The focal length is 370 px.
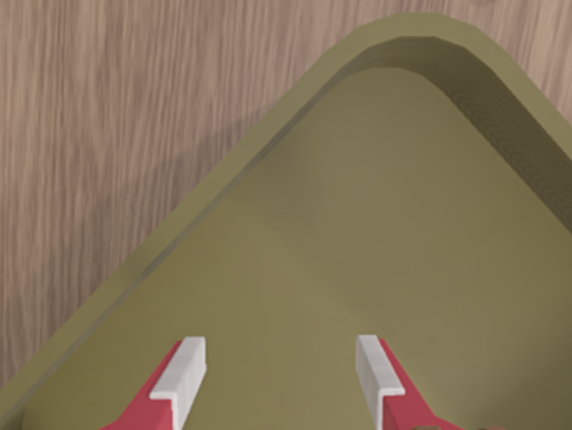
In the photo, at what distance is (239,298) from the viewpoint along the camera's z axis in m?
0.168

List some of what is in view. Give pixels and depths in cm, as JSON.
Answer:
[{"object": "tray", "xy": [387, 245], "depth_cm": 16.2}]

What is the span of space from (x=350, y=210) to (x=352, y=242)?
0.014 meters

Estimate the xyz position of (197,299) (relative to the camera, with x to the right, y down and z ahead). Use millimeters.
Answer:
(-40, 38, 168)

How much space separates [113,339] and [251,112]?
0.121m

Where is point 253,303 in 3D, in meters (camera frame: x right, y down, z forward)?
(-0.015, 0.040, 0.168)

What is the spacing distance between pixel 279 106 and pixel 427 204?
8.2 centimetres

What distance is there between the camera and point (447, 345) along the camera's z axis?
168 mm

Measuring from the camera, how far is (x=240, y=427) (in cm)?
17.7

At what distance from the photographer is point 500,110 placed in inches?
5.04

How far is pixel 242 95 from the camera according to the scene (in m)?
0.157

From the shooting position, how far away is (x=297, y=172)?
0.158m

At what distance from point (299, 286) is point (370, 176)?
5.8 centimetres

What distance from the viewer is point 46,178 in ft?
0.541

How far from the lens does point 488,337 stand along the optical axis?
0.167 meters
